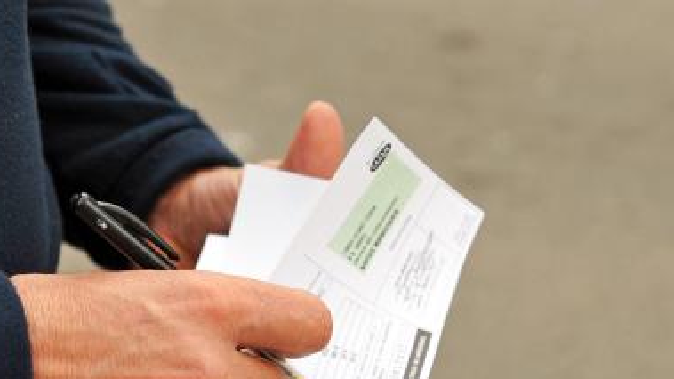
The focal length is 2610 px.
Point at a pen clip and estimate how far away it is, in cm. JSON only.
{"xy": [139, 228], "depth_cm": 106.0}
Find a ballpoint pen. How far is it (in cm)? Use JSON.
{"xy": [153, 257], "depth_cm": 105.0}
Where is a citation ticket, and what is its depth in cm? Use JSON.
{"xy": [369, 301], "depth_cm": 107.3}
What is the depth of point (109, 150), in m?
1.236
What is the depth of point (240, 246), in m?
1.108
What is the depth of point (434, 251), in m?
1.101
